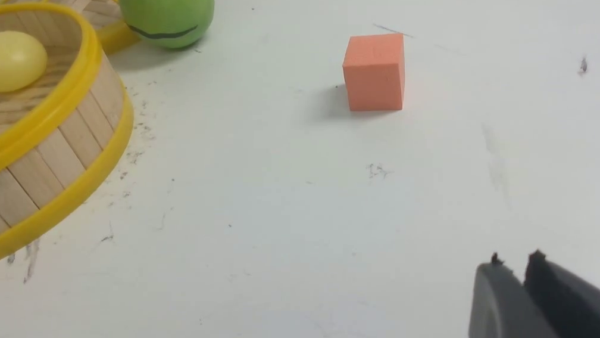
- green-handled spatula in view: No.
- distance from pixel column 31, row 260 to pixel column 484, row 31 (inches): 13.2
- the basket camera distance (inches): 12.4
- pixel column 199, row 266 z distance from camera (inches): 11.4
